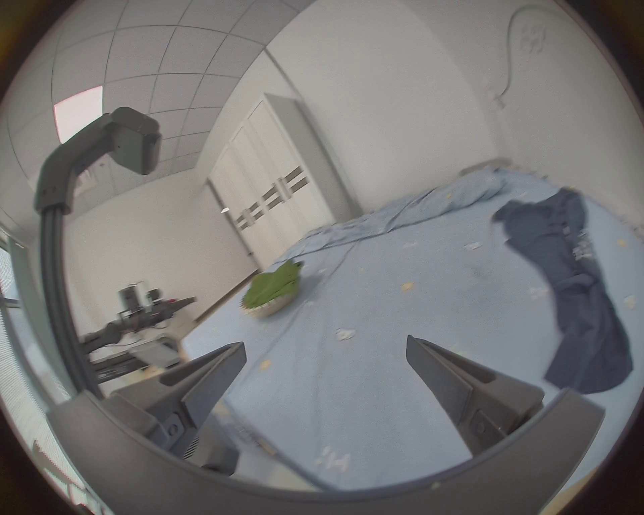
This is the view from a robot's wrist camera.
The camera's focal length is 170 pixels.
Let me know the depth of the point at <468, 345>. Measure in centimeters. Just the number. 20.5
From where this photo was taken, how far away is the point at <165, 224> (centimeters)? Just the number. 258.3
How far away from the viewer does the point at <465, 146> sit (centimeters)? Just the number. 110.4
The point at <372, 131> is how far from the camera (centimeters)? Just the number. 147.0
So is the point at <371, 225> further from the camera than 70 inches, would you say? No
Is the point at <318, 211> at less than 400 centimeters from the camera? Yes
